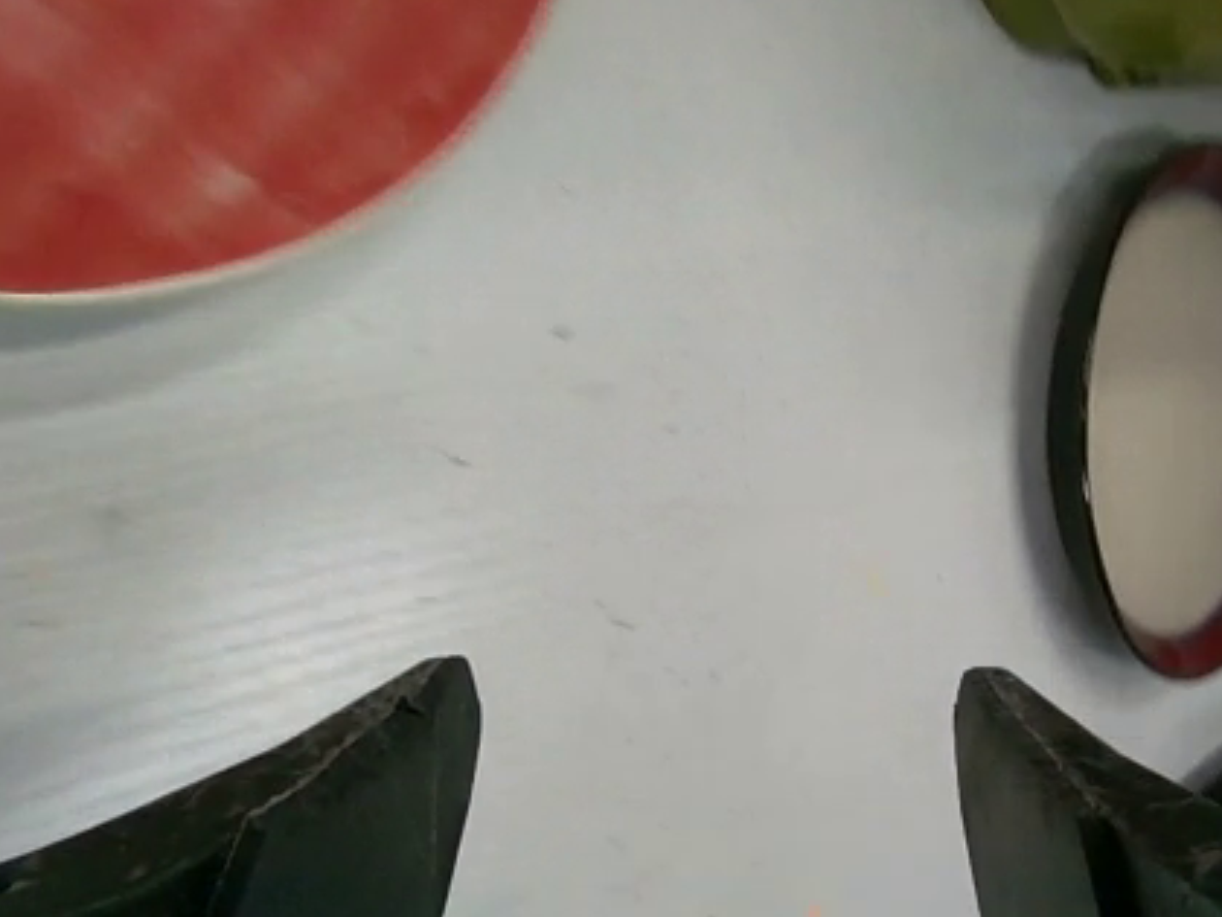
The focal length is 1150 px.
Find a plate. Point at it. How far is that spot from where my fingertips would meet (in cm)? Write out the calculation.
Where the fingertips would meet: pixel (710, 690), depth: about 14.9 cm
Plate: pixel (1185, 359), depth: about 45.5 cm
Ahead = object depth - fingertip depth = 45.5 - 14.9 = 30.6 cm
Right of the fingertips: about 17.9 cm
Down from the fingertips: about -9.7 cm
Distance = sqrt(ahead^2 + right^2 + down^2) = sqrt(30.6^2 + 17.9^2 + (-9.7)^2) = 36.8 cm
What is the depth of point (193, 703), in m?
0.200
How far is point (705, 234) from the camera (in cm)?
27.4
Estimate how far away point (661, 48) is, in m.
0.260
